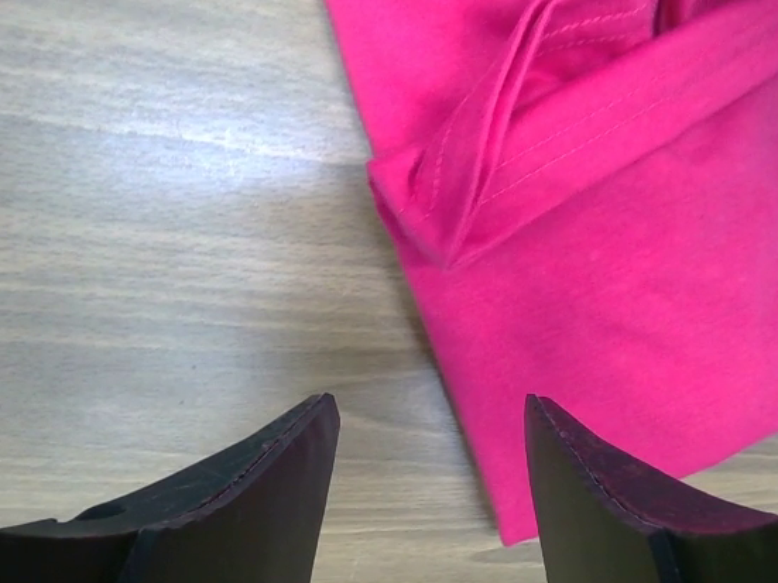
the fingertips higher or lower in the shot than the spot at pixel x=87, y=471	higher
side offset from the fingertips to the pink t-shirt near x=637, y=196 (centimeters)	right by 6.9
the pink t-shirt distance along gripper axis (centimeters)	7.5
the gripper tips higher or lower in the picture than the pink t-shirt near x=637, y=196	lower
